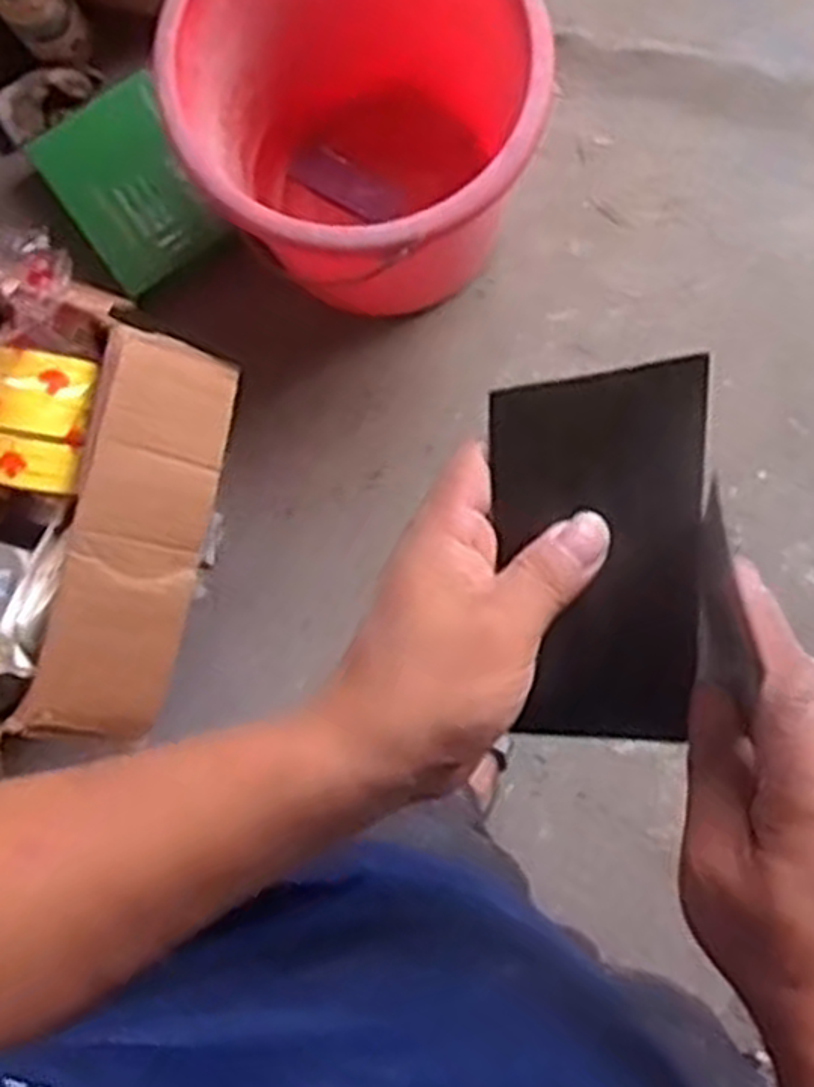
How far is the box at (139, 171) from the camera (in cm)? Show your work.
Edge pixels: (79, 107), (186, 268)
Real size ≈ 23.1 cm
Size in the image = √((186 − 79)² + (268 − 107)²) = 193 px
Focal length ≈ 1120 px
Depth = focal length × real size ÷ size in the image = 1120 × 23.1 ÷ 193 = 134.1 cm
